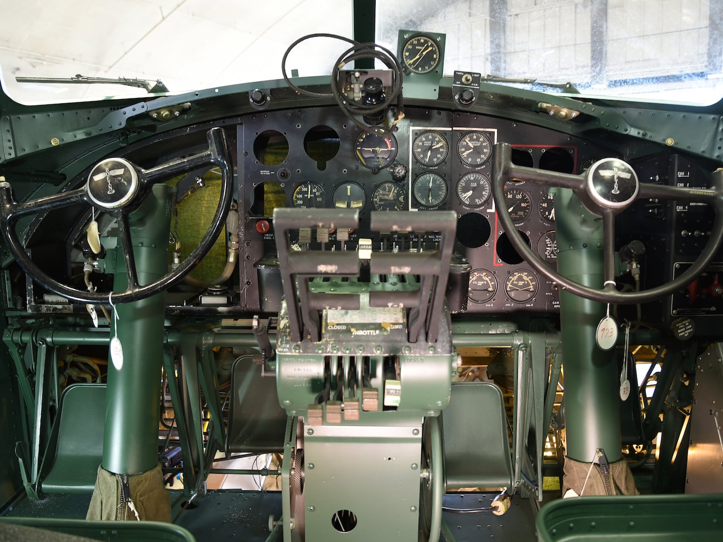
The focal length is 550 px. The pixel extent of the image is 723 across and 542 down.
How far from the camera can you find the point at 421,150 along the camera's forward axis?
9.47 ft

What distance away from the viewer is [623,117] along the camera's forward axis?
252cm

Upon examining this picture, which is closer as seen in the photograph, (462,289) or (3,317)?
(462,289)

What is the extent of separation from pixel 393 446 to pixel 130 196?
4.07 feet

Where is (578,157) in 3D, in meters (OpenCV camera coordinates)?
(1.16, -0.61, 2.95)

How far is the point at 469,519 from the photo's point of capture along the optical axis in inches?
112

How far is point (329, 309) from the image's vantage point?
69.0 inches

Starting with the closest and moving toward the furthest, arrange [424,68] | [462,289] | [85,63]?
[462,289] < [424,68] < [85,63]

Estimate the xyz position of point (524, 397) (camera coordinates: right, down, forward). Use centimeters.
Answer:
(87, 68, 297)

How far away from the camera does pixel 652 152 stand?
2666mm

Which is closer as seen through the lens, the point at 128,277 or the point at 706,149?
the point at 128,277

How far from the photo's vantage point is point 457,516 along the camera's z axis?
2864 millimetres

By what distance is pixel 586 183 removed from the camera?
5.91 ft

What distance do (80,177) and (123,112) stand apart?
2.12 feet

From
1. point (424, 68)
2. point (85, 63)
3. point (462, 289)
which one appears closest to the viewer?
point (462, 289)

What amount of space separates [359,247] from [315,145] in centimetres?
177

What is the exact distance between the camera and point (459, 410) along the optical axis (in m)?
3.02

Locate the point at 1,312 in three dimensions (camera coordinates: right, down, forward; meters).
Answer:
(-1.90, 0.22, 2.92)

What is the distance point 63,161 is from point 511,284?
2.48 m

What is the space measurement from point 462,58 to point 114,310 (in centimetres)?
206

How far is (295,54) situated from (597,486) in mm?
2479

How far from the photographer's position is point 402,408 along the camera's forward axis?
1.84 meters
